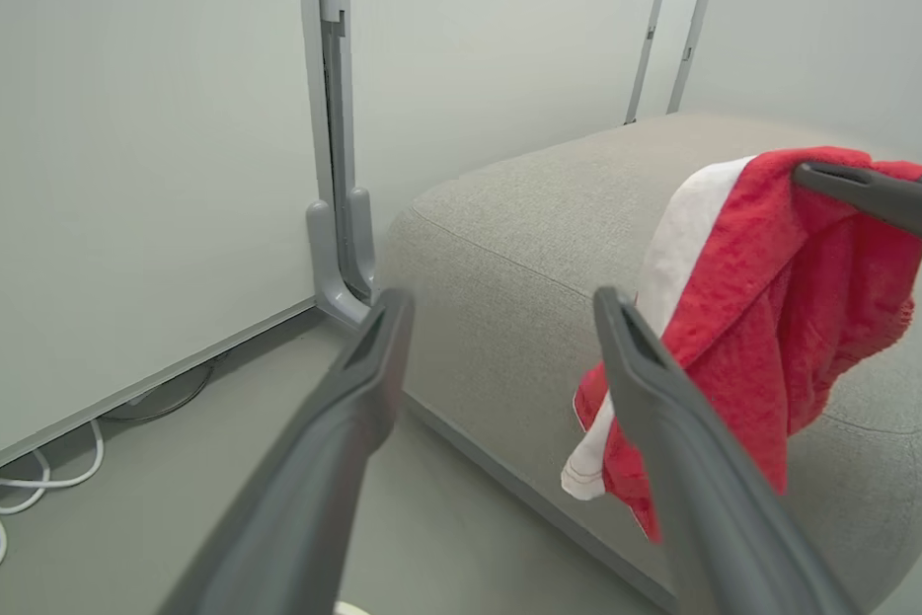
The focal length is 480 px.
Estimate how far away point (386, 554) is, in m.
0.526
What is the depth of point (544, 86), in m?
1.098
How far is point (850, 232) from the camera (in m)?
0.202
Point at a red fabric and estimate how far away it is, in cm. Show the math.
Pixel: (796, 303)
Opposite edges: (699, 258), (888, 346)
Size in the image = √((888 - 699)² + (346 - 258)²) = 208 px
Real size ≈ 8.9 cm
Distance = focal length · real size / size in the image = 480 · 8.9 / 208 = 20.5 cm
